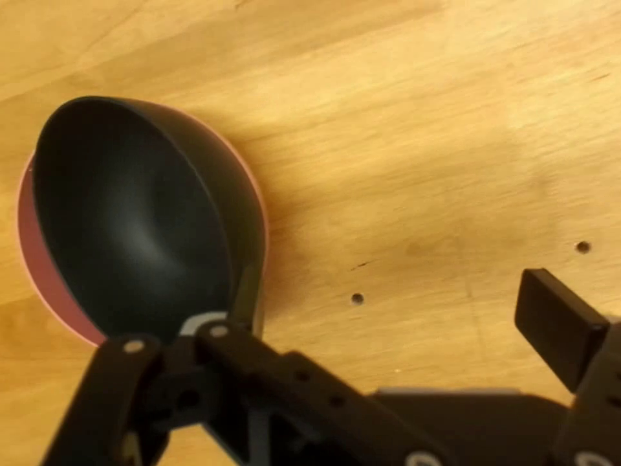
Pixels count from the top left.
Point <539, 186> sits 13.0 in from the camera.
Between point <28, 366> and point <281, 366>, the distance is 16.2 in.
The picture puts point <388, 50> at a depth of 12.7 in.
